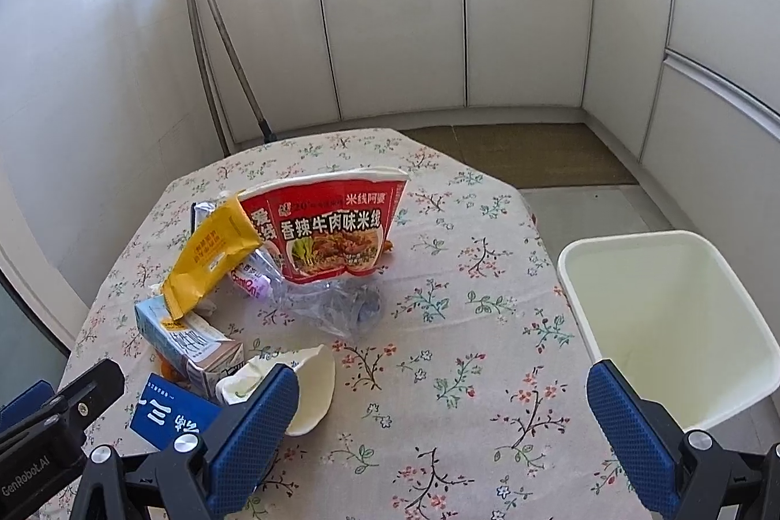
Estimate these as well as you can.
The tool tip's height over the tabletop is 0.13 metres.
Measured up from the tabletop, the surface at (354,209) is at 0.09 metres.
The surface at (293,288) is 0.04 metres above the tabletop.
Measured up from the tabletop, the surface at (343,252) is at 0.06 metres.
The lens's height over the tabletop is 0.25 metres.
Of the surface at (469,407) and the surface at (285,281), the surface at (469,407) is lower.
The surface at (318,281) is 0.04 metres above the tabletop.
